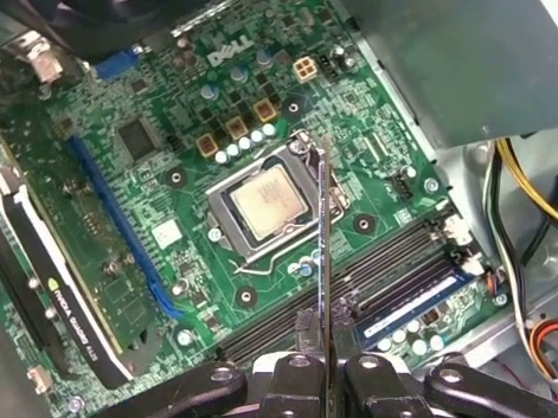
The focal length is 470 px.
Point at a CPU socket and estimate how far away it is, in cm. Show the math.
Position in the image: (264, 205)
Edges: (251, 163), (299, 238)
Apparent size = √((299 - 251)² + (238 - 163)²) = 89 px
Physical size ≈ 4.8 cm
Depth = focal length × physical size / apparent size = 470 × 4.8 / 89 = 25.3 cm
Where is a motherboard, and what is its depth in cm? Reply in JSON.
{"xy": [127, 204], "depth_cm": 25.7}
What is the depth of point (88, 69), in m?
0.260
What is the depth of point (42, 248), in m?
0.184
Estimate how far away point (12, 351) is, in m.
0.248
